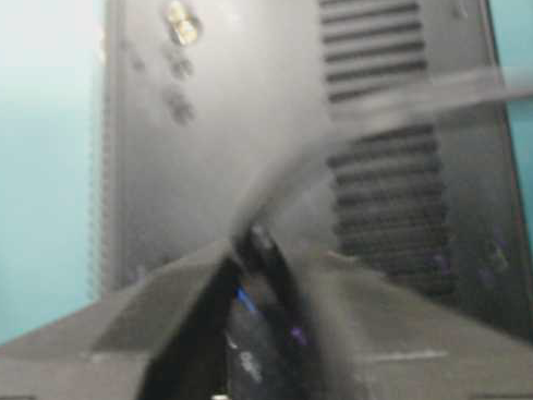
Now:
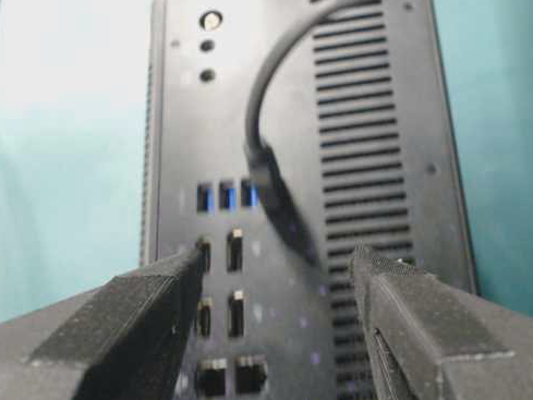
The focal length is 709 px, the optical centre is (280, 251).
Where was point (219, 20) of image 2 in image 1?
[198, 31]
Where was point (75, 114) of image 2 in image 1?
[27, 88]
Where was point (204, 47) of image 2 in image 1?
[177, 70]
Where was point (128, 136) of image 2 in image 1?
[90, 116]
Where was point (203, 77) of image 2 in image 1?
[177, 115]
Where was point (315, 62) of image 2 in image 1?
[328, 98]
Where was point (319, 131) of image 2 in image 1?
[337, 201]
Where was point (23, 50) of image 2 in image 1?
out of view
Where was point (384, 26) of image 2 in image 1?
[421, 47]
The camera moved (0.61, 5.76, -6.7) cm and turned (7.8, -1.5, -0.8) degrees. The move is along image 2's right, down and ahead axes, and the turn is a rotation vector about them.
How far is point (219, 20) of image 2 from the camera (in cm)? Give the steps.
Match in image 1: (198, 31)
Lens distortion: small
Corrected for the turn = (198, 31) rotated by (-7.8, 1.5, 0.8) degrees = (221, 133)
Disparity in y = 133 - 20 = 113 px
Pixels from centre = 133 - 251 = -118 px
Depth = (focal length × move down - pixels from centre × move ahead) / disparity = (709 × 5.76 - (-118) × (-6.7)) / 113 = (4083.84 - 790.6) / 113 = 3293.24 / 113 = 29.1 cm
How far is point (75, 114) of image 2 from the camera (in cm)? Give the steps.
Match in image 1: (27, 88)
Lens distortion: small
Corrected for the turn = (27, 88) rotated by (-7.8, 1.5, 0.8) degrees = (55, 185)
Disparity in y = 185 - 114 = 71 px
Pixels from centre = 185 - 251 = -66 px
Depth = (focal length × move down - pixels from centre × move ahead) / disparity = (709 × 5.76 - (-66) × (-6.7)) / 71 = (4083.84 - 442.2) / 71 = 3641.64 / 71 = 51.3 cm
